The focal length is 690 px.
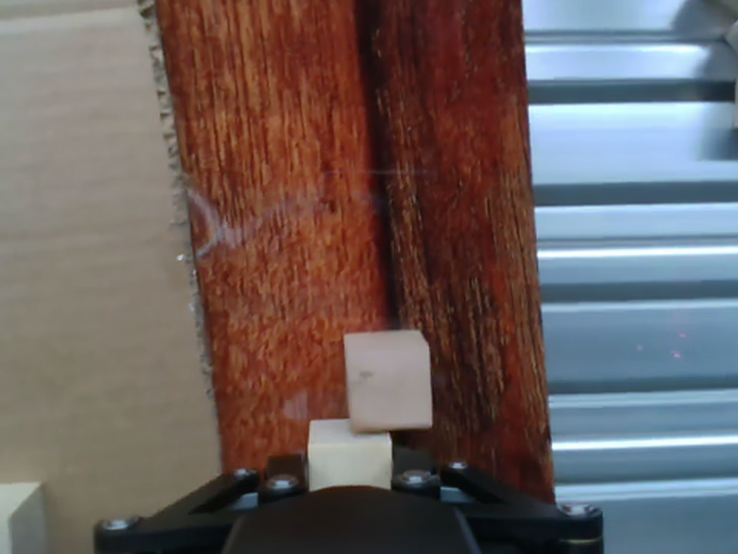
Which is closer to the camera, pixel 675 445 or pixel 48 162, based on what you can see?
pixel 48 162

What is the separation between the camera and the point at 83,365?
262 millimetres

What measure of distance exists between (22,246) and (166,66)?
0.085m

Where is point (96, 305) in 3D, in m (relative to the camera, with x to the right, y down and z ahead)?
(-0.102, 0.011, 0.260)

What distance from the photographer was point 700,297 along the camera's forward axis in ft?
0.929

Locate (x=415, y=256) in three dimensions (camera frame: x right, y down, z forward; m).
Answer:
(0.018, -0.008, 0.272)

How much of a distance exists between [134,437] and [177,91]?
13.3cm

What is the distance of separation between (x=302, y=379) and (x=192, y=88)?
11.9 cm

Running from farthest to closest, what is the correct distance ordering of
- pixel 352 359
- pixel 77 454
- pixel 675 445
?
pixel 675 445, pixel 77 454, pixel 352 359

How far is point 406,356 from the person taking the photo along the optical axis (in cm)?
24.7

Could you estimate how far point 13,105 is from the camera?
9.81 inches

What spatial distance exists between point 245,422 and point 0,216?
11.9cm

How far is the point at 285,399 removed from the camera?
0.276m

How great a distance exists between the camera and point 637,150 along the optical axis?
0.274 m

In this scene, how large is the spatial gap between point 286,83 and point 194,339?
0.103m

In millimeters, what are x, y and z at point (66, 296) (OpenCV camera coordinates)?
(-113, 7, 258)

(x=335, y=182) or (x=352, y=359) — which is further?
(x=335, y=182)

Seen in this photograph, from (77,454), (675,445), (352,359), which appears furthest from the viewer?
(675,445)

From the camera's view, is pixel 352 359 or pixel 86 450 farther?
pixel 86 450

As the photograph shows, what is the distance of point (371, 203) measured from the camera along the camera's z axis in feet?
0.880

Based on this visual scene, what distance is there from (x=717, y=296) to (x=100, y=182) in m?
0.245

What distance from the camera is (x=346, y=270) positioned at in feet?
0.890

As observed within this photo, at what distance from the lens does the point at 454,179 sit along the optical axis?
0.269 m
